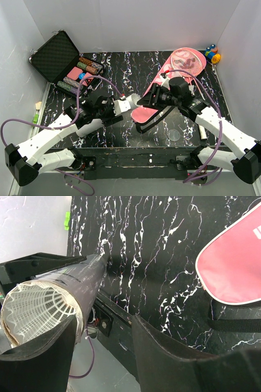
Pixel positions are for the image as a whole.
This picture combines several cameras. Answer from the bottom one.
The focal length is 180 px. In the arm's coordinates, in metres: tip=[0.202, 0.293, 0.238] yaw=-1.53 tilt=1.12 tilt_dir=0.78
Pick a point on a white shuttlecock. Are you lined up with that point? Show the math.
White shuttlecock: pixel (38, 306)
Where the gripper would land if lowered vertically: (214, 298)
Offset right in the image ≈ -0.045 m
Offset up in the image ≈ 0.009 m, ignoring height (the point only appears below the landing spot because of the viewpoint)
Image right, in the arm's axes = (cos(yaw), sin(yaw)) = (cos(-1.53), sin(-1.53)) = (0.041, -0.999)
Image up, in the arm's axes = (-sin(yaw), cos(yaw)) = (0.999, 0.041)
Move = offset right * image right + offset up * image up = -0.045 * (0.041, -0.999) + 0.009 * (0.999, 0.041) = (0.007, 0.045) m
Target = tip + move = (0.202, 0.293) + (0.007, 0.045) = (0.209, 0.338) m
Length of the move = sqrt(0.007^2 + 0.045^2) = 0.046 m
Lined up (within 0.02 m)? 0.046 >= 0.02, so no
